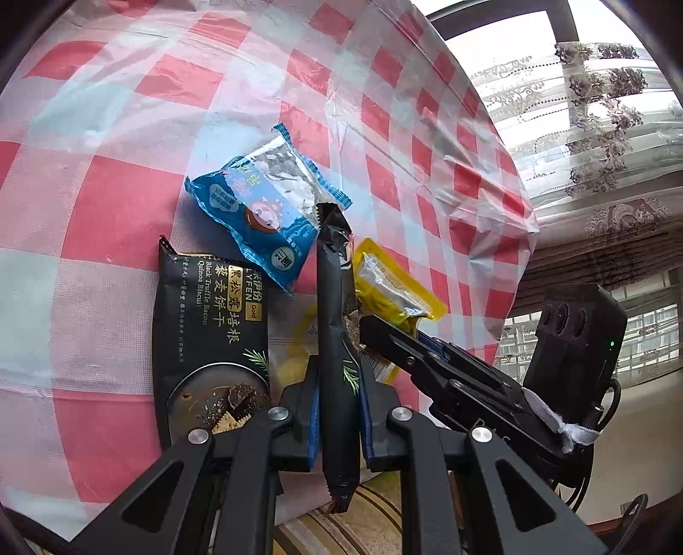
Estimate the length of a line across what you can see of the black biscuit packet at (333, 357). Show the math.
Physical size ≈ 1.4 cm
Endpoints: (319, 358), (356, 357)
Size in the image = √((356 - 319)² + (358 - 357)²) = 37 px
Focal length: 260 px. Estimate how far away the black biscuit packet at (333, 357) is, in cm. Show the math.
Depth = focal length · physical size / size in the image = 260 · 1.4 / 37 = 9.8 cm
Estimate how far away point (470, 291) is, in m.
0.430
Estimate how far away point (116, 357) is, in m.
0.080
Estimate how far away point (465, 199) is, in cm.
40.9
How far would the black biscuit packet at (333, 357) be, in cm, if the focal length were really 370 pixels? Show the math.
Depth = focal length · physical size / size in the image = 370 · 1.4 / 37 = 14.0 cm
